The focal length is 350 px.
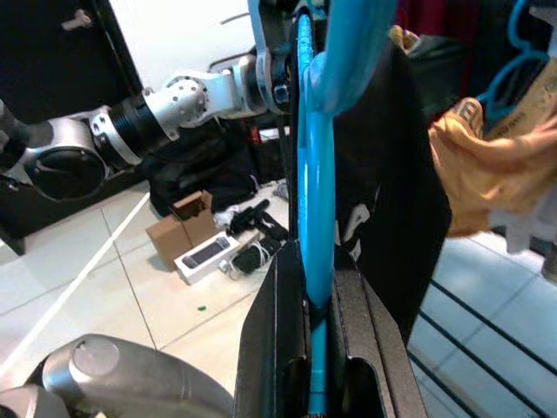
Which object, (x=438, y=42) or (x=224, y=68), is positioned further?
(x=438, y=42)

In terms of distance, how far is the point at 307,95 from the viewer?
0.08 meters

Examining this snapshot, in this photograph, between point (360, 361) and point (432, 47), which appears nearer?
point (360, 361)

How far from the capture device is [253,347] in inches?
2.61

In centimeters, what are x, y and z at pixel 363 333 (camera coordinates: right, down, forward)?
(1.7, 2.5, 6.7)

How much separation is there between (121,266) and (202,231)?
0.38 meters

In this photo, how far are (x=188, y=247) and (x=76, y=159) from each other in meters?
1.07

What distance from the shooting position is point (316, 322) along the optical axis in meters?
0.07

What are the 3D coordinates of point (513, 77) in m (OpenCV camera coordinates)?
(0.260, -0.139, 0.380)

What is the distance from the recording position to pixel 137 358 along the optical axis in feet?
1.52

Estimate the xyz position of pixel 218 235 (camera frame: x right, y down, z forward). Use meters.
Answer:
(-0.231, 0.125, 1.411)

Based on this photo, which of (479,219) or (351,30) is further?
(479,219)

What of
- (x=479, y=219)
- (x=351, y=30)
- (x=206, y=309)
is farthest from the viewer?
(x=206, y=309)

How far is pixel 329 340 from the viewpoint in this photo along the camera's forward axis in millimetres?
73

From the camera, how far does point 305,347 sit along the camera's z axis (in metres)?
0.06

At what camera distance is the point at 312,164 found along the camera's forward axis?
0.07m

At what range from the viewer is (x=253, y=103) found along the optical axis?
1.147 ft

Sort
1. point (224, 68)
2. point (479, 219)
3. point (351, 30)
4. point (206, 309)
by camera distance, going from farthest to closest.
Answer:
point (206, 309)
point (479, 219)
point (224, 68)
point (351, 30)

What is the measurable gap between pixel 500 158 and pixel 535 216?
14.5cm

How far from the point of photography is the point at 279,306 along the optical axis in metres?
0.07

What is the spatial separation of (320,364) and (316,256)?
2.2cm

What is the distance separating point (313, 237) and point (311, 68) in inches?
1.35

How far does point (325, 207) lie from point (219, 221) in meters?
1.43
